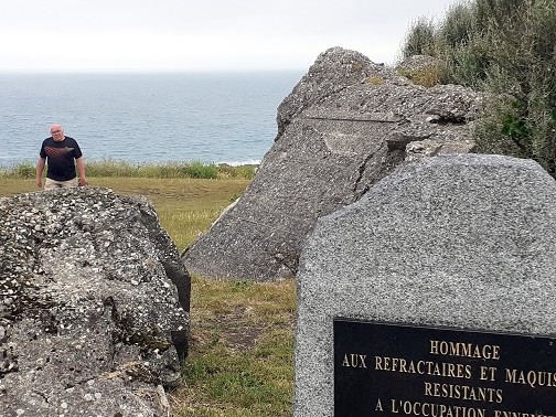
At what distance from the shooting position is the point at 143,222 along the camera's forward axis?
6967 mm

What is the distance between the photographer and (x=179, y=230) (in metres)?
14.6

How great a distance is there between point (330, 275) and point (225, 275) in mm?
7237

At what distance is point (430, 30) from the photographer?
75.9ft

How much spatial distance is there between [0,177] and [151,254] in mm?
20108

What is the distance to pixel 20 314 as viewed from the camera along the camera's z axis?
5.85m

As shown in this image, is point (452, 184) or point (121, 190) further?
point (121, 190)

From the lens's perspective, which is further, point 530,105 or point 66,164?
point 66,164

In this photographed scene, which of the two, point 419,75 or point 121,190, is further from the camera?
point 121,190

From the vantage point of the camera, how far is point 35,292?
19.8 ft

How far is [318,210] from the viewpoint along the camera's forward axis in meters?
11.0

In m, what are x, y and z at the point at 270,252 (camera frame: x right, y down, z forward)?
(-0.10, 0.61, 10.89)

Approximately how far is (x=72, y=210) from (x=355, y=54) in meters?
8.13

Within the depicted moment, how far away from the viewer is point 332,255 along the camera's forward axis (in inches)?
148

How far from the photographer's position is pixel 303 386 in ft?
12.6

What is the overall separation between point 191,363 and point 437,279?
3.83 m

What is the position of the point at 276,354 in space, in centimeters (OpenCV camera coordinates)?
(-2, 139, 741)

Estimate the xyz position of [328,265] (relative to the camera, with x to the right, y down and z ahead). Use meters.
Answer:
(0.24, 0.27, 3.75)

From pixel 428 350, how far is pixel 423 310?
0.62 feet

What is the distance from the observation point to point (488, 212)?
3563 millimetres

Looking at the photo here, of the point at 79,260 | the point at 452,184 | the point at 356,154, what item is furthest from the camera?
the point at 356,154

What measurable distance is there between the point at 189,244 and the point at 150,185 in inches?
404

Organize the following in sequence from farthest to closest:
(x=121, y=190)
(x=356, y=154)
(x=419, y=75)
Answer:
(x=121, y=190) → (x=419, y=75) → (x=356, y=154)
